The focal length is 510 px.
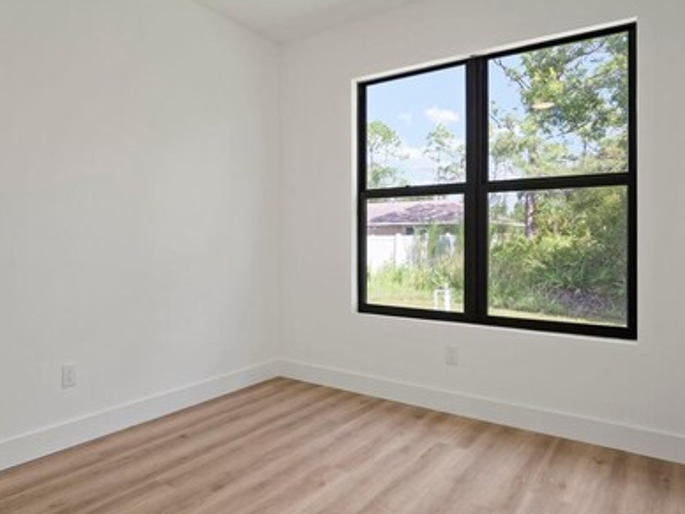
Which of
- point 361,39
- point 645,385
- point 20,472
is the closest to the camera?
point 20,472

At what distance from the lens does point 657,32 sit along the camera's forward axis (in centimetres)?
283

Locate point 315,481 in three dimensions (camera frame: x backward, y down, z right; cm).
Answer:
(-246, 105, -14)

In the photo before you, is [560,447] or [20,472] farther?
[560,447]

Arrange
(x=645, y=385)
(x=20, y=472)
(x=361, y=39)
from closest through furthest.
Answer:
(x=20, y=472), (x=645, y=385), (x=361, y=39)

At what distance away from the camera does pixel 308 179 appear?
411 centimetres

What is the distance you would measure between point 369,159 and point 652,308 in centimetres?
205

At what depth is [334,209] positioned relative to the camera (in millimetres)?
3984

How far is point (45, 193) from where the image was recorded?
8.34 feet

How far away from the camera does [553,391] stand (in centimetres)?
317

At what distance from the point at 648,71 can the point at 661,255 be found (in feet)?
3.17

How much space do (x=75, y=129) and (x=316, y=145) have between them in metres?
1.88

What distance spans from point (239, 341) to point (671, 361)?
2673mm

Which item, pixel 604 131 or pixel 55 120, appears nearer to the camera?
pixel 55 120

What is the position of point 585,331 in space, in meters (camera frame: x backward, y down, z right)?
(-3.16, 0.42, 1.38)

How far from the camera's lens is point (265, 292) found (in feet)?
13.6

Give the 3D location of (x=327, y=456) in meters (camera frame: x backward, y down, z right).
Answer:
(-2.74, 1.04, -0.09)

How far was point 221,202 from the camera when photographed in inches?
145

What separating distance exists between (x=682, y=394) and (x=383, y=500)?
167 centimetres

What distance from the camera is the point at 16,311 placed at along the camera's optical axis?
2443 millimetres

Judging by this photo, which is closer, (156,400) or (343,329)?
(156,400)

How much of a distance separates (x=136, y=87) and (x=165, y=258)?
109 cm

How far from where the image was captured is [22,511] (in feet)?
6.76
